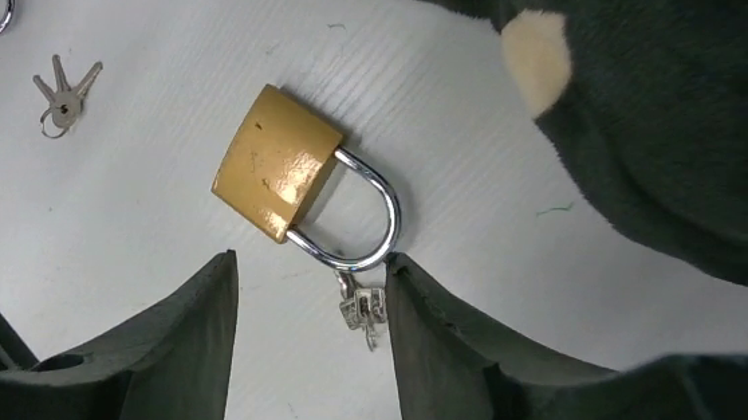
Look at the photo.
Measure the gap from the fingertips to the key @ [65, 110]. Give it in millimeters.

254 mm.

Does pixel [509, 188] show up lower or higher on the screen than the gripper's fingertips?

Higher.

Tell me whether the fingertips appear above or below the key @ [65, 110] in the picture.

Below.

